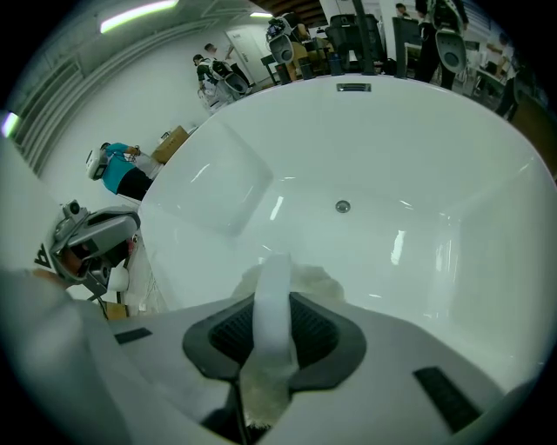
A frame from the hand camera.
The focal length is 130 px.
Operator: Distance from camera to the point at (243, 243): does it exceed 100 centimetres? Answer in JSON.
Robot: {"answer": false}
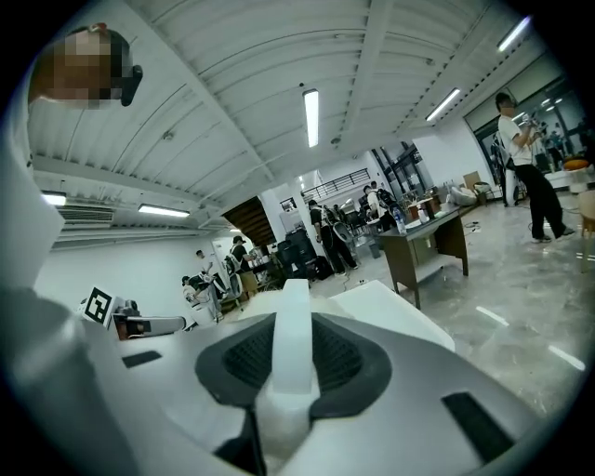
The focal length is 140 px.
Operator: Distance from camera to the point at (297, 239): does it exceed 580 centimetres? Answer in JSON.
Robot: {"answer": false}
